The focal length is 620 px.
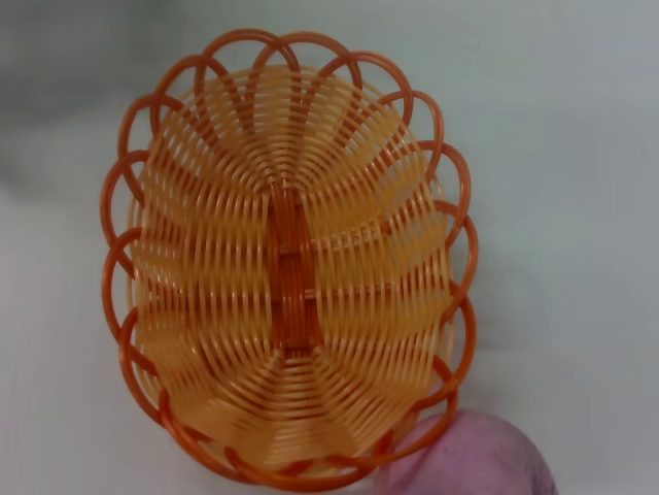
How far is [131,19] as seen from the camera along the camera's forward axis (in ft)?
1.017

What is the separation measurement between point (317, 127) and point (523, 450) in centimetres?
15.0

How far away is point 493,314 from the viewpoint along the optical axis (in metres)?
0.250

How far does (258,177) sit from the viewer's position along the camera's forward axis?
26.0 centimetres

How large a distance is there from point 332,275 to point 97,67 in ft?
0.499

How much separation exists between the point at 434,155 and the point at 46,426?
165 millimetres

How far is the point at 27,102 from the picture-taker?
0.275 metres

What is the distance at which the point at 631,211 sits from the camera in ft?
0.937

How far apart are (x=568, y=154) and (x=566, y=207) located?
0.032 metres

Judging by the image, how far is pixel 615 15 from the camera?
1.177 feet

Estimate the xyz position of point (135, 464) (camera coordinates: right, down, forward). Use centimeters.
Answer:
(-6.5, 7.0, 20.5)

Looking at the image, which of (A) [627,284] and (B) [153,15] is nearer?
(A) [627,284]

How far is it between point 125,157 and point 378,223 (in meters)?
0.097

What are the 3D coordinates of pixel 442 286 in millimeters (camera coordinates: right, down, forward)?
(37, 13, 218)

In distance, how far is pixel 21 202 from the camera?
249mm

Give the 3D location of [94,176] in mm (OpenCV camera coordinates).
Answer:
(-100, -30, 260)

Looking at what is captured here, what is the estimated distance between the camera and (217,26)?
31.5cm

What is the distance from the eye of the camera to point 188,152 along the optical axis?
0.809ft

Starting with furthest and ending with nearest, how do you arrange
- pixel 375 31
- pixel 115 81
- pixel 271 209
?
pixel 375 31 → pixel 115 81 → pixel 271 209

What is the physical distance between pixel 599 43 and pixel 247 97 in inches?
8.10

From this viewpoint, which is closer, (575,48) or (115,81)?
(115,81)

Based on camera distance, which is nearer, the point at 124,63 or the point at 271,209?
the point at 271,209

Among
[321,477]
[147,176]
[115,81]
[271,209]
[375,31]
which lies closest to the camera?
[321,477]
